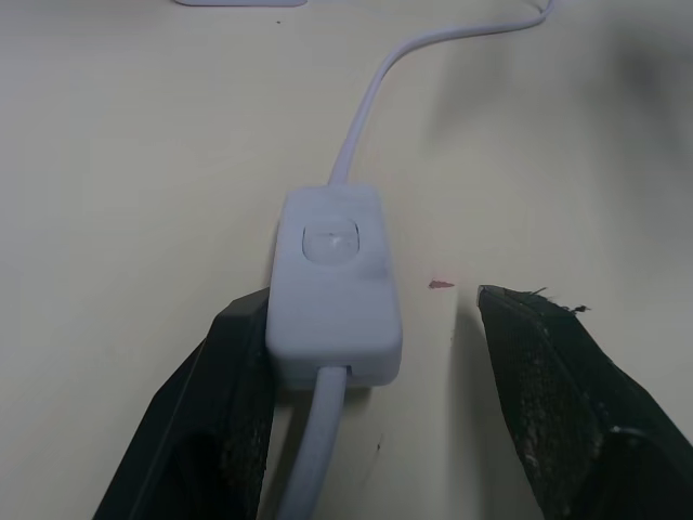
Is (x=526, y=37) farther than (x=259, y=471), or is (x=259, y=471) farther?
(x=526, y=37)

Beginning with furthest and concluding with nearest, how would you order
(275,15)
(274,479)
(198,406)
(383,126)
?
(275,15)
(383,126)
(274,479)
(198,406)

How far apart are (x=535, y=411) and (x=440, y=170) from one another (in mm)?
91

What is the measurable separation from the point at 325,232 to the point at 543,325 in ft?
0.163

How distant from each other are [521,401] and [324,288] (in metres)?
0.044

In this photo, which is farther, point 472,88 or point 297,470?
point 472,88

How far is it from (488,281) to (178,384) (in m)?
0.083

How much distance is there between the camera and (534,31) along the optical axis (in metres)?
0.227

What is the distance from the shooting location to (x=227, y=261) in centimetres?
11.3

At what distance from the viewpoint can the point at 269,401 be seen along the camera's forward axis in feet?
0.268

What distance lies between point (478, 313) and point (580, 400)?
0.158 ft

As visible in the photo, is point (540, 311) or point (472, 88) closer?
point (540, 311)

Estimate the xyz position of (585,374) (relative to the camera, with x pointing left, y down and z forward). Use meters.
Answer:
(-0.036, 0.017, 0.064)

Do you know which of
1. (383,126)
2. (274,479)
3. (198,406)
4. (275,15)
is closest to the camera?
(198,406)

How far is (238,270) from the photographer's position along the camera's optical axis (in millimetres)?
111

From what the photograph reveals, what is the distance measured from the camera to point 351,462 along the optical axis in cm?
8.5

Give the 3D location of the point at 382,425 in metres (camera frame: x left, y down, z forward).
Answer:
(-0.008, 0.035, 0.090)

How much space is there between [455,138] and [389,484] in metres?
0.123

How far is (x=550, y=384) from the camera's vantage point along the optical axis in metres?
0.070

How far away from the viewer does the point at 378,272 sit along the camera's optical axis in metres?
0.089

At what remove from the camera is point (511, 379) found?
0.087 metres

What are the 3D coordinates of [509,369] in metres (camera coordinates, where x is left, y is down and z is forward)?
(-0.034, 0.023, 0.089)

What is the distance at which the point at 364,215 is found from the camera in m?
0.103
